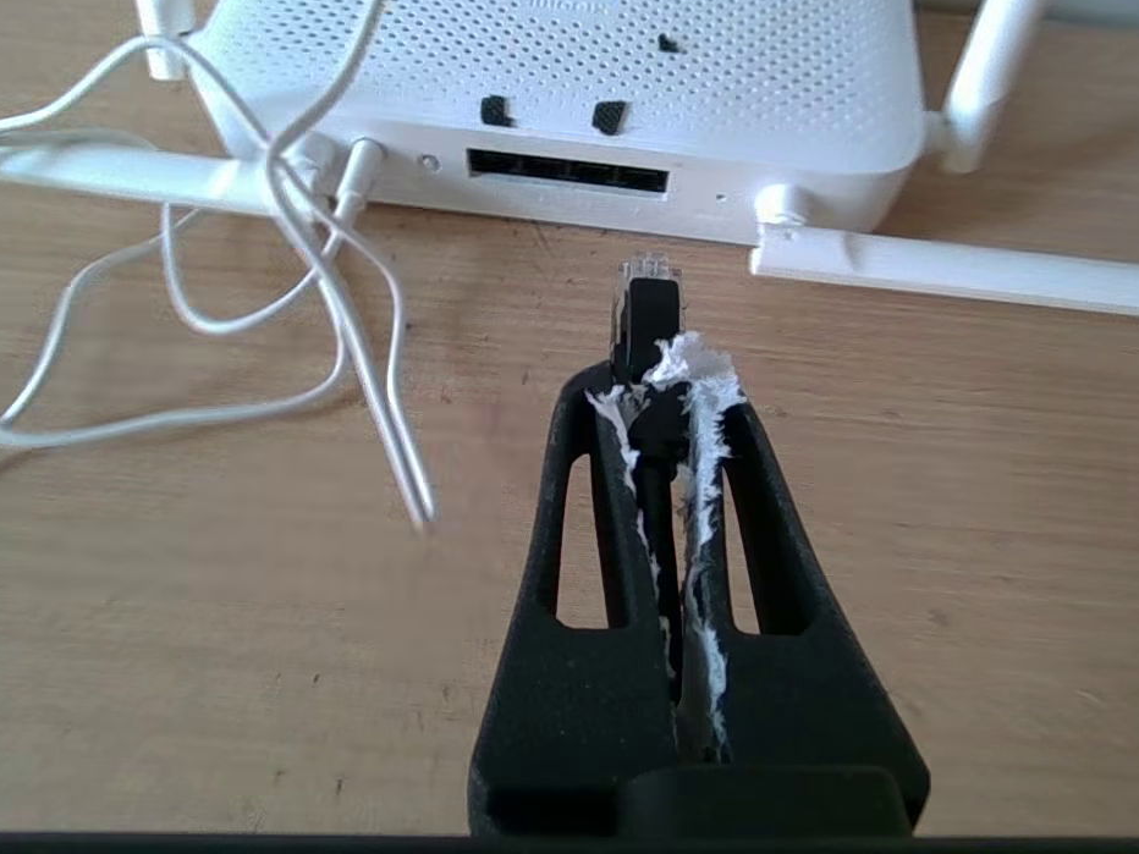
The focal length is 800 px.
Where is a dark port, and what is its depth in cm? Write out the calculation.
Position in the image: (489, 161)
Opposite edges: (467, 161), (668, 181)
Span in the image = √((668 − 467)² + (181 − 161)²) = 202 px
Physical span ≈ 5.5 cm
Depth = focal length × physical span / span in the image = 800 × 5.5 / 202 = 21.8 cm
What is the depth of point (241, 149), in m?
0.222
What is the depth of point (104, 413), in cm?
20.7
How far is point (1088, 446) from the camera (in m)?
0.209
